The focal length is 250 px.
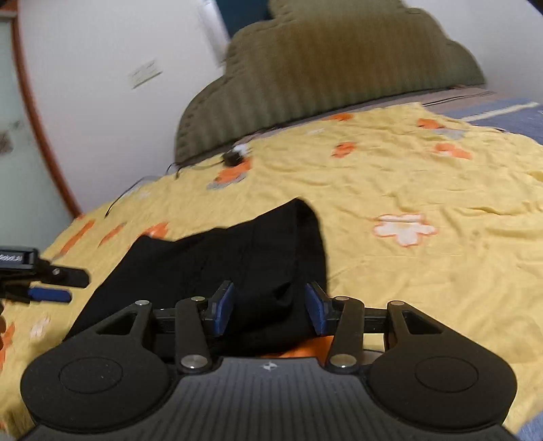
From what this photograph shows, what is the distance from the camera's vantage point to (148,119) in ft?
3.692

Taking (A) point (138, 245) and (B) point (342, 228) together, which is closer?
(B) point (342, 228)

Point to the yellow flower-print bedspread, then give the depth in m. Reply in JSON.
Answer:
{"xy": [424, 271], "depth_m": 0.192}

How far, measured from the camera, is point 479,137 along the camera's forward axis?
384 millimetres

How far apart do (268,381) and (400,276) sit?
187 mm

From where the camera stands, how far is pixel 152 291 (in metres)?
0.236

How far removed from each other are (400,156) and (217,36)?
45.21 inches

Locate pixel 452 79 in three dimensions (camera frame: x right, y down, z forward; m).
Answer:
(1.196, -0.967, 1.125)

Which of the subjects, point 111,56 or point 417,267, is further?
point 111,56

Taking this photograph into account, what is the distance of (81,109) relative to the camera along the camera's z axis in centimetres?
101.8

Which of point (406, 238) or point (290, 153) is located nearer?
point (406, 238)

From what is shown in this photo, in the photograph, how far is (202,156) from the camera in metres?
1.222

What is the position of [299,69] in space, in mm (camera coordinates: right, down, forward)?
(143, -775, 1071)

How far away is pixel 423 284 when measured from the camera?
181mm

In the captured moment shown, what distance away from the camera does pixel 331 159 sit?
1.569ft

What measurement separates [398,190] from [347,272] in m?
0.158

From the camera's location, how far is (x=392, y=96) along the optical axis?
117.5cm

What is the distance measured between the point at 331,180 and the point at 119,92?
4.180 ft
